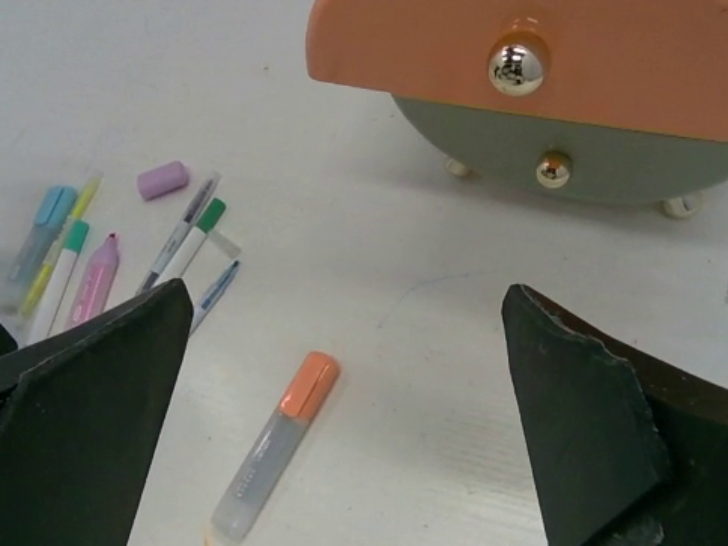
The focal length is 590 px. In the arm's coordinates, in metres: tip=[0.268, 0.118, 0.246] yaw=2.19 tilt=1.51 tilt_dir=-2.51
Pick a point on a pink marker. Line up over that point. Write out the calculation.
Pink marker: at (104, 262)
Where the gripper would land: (457, 495)
Gap right in the image ≈ -0.268 m
Gap up in the image ≈ 0.182 m
Image right, in the arm's axes = (cos(yaw), sin(yaw)) = (cos(2.19), sin(2.19)) = (-0.580, 0.814)
Image up, in the arm's axes = (-sin(yaw), cos(yaw)) = (-0.814, -0.580)
Move = gap right · image right + gap up · image up = -0.268 · (-0.580, 0.814) + 0.182 · (-0.814, -0.580) = (0.007, -0.324) m
Target = tip + move = (0.268, 0.118) + (0.007, -0.324) = (0.275, -0.206) m
Distance to move = √(0.007² + (-0.324)²) = 0.324 m
Lined up before moving (within 0.02 m)? 0.324 ≥ 0.02, so no
